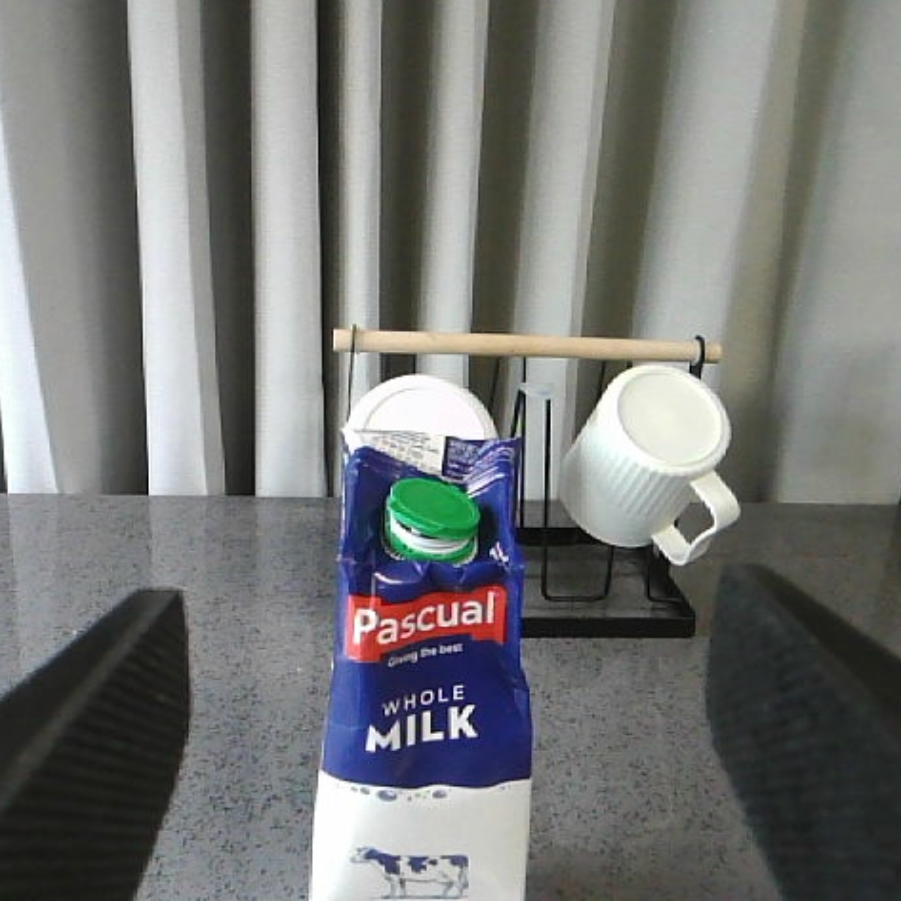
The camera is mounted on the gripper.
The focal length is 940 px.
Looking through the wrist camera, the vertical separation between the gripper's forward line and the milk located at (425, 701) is 11.8 centimetres down.
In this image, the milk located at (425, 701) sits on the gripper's left.
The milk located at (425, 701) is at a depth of 29.4 centimetres.
